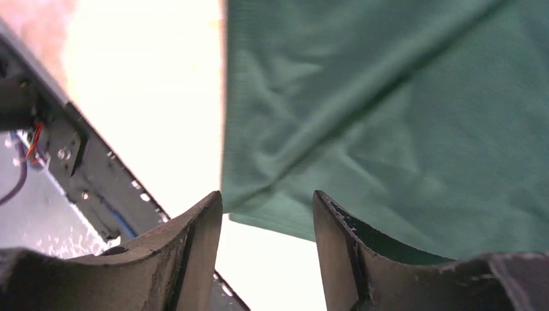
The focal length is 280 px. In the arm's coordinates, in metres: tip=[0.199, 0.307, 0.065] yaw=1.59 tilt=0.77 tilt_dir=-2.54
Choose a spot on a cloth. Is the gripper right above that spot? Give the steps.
Cloth: at (388, 91)
Going straight down, the gripper lands at: (303, 171)
Error right in the picture ≈ 0.050 m
Error up in the picture ≈ 0.055 m
Picture right, in the arm's axes = (cos(yaw), sin(yaw)) = (cos(1.59), sin(1.59)) = (-0.019, 1.000)
Picture up, in the arm's axes = (-sin(yaw), cos(yaw)) = (-1.000, -0.019)
Move = error right × picture right + error up × picture up = 0.050 × (-0.019, 1.000) + 0.055 × (-1.000, -0.019) = (-0.056, 0.049) m
Goal = tip + move = (0.199, 0.307) + (-0.056, 0.049) = (0.143, 0.356) m
Distance to move = √((-0.056)² + 0.049²) = 0.074 m
Lined up (within 0.02 m)? 0.074 ≥ 0.02, so no
